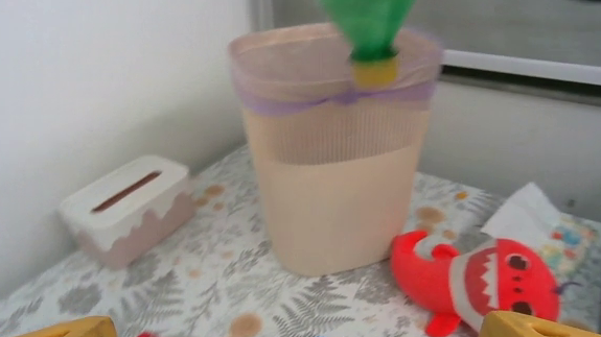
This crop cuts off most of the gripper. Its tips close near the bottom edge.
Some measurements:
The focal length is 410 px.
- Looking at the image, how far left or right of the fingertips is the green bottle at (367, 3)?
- Right 4.0 cm.
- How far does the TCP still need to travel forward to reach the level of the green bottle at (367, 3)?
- ~18.0 cm.
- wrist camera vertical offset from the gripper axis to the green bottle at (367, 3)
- Up 6.4 cm.
